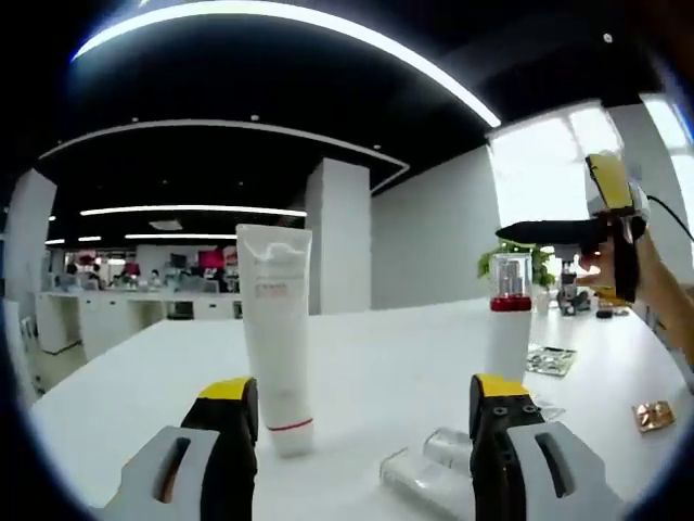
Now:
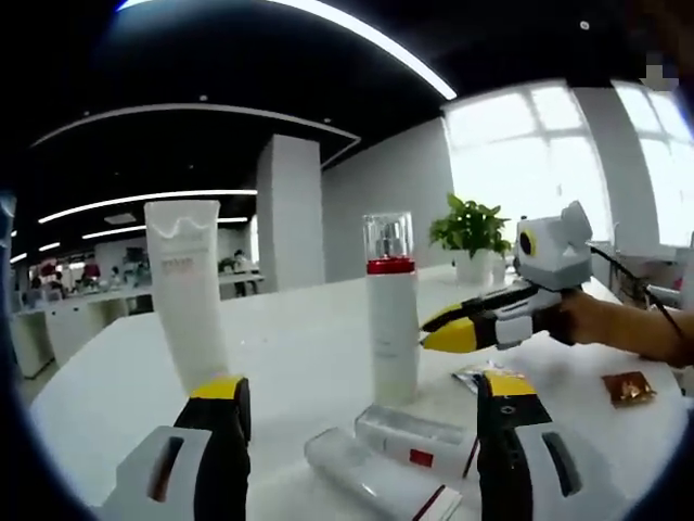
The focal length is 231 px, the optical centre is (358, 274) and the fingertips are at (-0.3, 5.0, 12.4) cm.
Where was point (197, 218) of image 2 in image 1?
[293, 245]
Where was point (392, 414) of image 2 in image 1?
[459, 435]
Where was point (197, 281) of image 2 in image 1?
[291, 307]
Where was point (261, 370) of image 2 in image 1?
[325, 389]
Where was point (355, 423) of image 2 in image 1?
[425, 443]
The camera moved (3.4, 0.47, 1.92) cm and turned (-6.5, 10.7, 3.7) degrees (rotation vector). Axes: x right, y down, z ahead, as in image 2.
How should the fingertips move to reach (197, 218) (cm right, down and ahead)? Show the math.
Same point in image 1: (293, 245)
Lens distortion: too large to triangulate
Depth by eye: about 13.2 cm
Right of the camera: about -11.5 cm
Down from the camera: about -4.0 cm
Offset = (right, down, depth) - fingertips = (-11.5, -4.0, 13.2) - (-0.3, 5.0, 12.4) = (-11.2, -9.0, 0.8) cm
Between the fingers? no
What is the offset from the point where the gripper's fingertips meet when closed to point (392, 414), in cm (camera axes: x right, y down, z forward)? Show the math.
Same point in image 1: (459, 435)
Lens distortion: too large to triangulate
Depth by eye: about 13.6 cm
Right of the camera: about 2.3 cm
Down from the camera: about 9.5 cm
Offset = (right, down, depth) - fingertips = (2.3, 9.5, 13.6) - (-0.3, 5.0, 12.4) = (2.6, 4.5, 1.2) cm
Between the fingers? no
